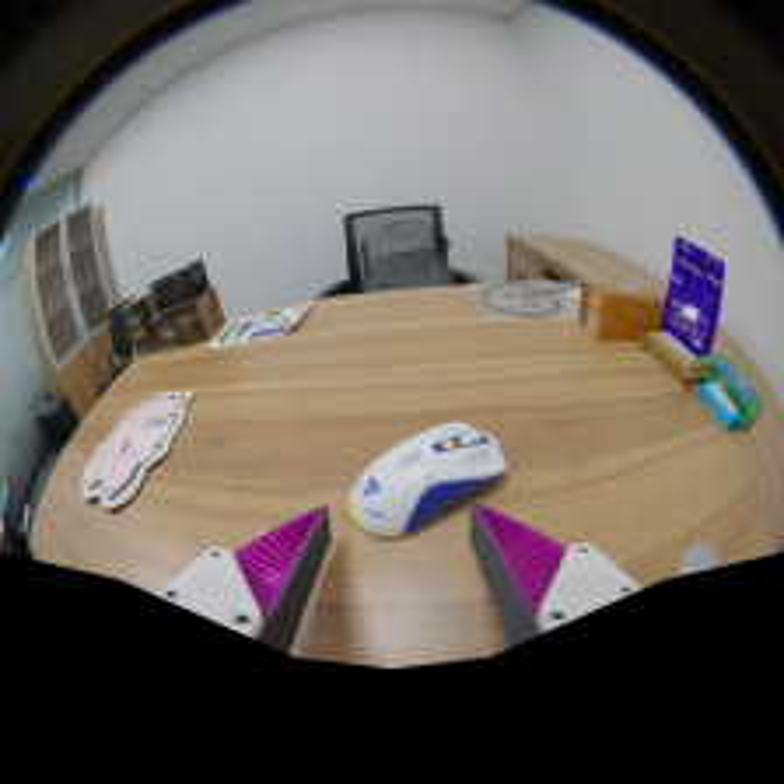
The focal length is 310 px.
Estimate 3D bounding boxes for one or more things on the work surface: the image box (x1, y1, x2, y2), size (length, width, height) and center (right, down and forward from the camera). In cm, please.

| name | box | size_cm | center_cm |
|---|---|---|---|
| white computer mouse | [350, 424, 508, 539] | [11.4, 5.6, 3.5] | [2.5, 6.4, 21.4] |

